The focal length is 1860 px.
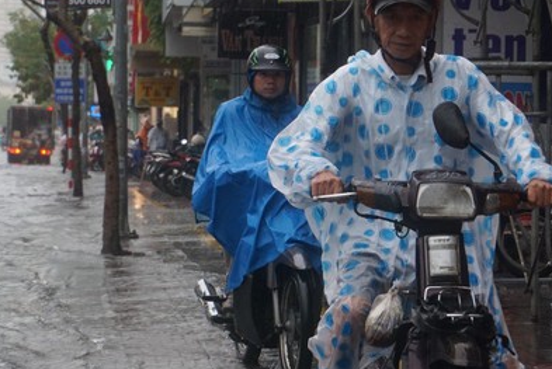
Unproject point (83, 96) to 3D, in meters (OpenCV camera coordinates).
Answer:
(-6.53, -3.00, 63.19)

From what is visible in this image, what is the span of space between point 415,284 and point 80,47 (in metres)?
15.8

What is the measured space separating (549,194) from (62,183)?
45344mm

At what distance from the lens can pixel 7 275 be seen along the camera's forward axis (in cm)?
1771

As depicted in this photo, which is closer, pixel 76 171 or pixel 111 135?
pixel 111 135

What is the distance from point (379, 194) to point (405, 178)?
2.06ft

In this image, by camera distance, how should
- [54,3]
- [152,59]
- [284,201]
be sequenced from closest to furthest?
[284,201]
[54,3]
[152,59]

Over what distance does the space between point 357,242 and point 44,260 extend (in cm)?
1423

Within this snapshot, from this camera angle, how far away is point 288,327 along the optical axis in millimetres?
9845

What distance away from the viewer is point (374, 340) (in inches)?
219

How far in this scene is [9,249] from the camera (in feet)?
71.2

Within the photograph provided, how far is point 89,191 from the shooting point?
4293 centimetres

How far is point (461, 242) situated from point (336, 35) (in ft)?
66.4

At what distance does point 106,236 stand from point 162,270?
2.38 metres

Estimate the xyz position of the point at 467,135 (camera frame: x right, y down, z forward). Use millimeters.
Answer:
(560, -144, 5469)

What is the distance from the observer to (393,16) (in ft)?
19.4

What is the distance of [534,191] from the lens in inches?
210

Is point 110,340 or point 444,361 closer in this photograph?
point 444,361

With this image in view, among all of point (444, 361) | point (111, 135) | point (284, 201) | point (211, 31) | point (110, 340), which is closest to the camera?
point (444, 361)

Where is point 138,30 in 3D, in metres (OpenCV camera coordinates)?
(-3.74, -4.20, 50.75)

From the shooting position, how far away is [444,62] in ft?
19.8

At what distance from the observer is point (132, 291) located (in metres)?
15.9

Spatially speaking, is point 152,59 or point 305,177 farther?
point 152,59
